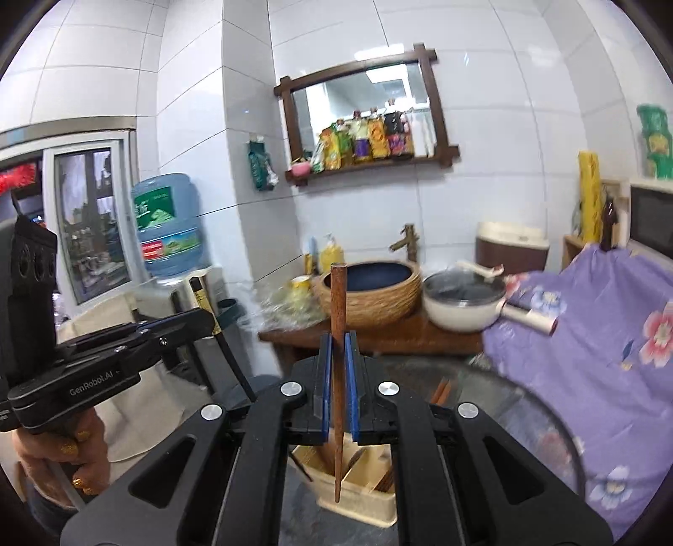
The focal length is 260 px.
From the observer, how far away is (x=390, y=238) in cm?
113.2

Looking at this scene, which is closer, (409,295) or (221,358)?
(409,295)

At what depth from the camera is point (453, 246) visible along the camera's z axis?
104.2 centimetres

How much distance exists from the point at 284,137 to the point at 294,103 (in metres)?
0.182

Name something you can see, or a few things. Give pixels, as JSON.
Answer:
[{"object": "round textured glass table", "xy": [517, 402]}, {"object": "tapered brown wooden chopstick", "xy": [337, 378]}]

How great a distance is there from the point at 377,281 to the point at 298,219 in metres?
0.506

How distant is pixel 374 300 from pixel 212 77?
107.0 cm

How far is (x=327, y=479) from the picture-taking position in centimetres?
22.9

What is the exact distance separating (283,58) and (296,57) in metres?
0.081

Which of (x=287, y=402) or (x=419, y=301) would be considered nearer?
(x=287, y=402)

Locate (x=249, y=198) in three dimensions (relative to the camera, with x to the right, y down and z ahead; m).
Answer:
(-0.337, -0.283, 0.936)

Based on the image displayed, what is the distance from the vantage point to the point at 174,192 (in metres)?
0.779

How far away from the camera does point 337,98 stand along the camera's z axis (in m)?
1.007

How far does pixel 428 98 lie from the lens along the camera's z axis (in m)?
0.844

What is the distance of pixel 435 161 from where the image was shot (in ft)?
3.021

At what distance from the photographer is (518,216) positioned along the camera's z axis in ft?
2.921

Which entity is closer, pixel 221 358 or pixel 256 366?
pixel 221 358

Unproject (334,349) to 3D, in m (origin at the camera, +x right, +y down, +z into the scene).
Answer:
(-0.001, 0.038, 0.122)
